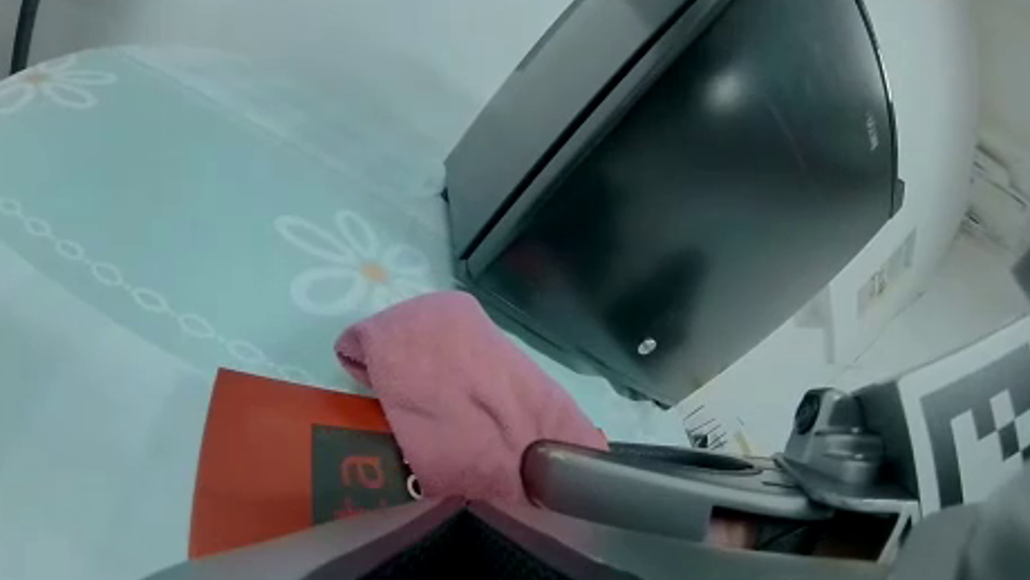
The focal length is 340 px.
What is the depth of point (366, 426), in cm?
12.1
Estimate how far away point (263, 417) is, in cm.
9.8
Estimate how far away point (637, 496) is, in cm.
9.0
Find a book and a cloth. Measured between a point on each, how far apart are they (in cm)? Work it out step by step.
Book: pixel (278, 466), depth ≈ 9.1 cm
Cloth: pixel (464, 390), depth ≈ 13.3 cm
Gap in the image plane ≈ 5.9 cm
Depth gap = 13.3 − 9.1 = 4.2 cm
Straight-line distance = √(gap in the image plane² + depth gap²) = √(5.9² + 4.2²) = 7.2 cm
